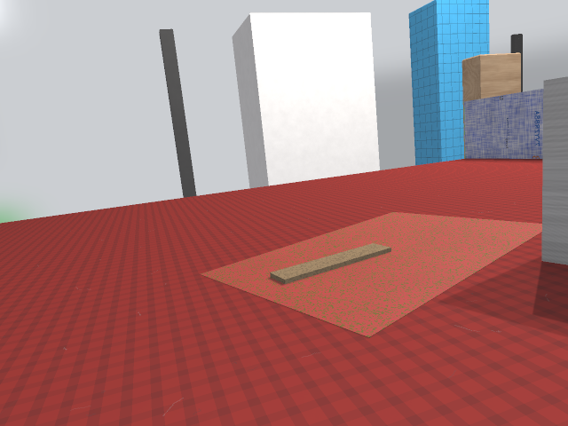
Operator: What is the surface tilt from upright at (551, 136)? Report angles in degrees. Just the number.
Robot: 0
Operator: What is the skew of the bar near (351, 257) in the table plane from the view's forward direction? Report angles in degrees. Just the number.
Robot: 60
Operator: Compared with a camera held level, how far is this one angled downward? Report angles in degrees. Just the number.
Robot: 10
